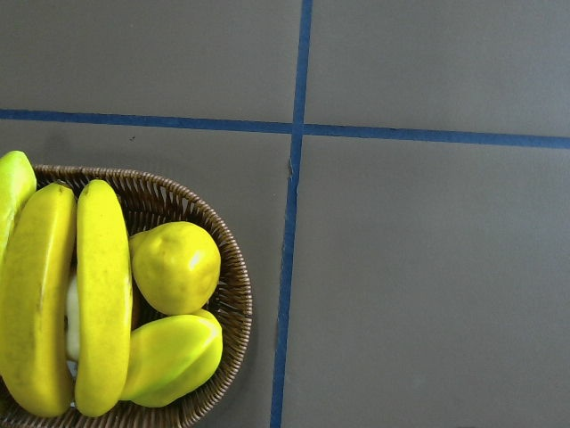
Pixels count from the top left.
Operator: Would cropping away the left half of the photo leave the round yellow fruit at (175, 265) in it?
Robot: no
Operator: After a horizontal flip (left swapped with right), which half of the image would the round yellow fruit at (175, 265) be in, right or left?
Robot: right
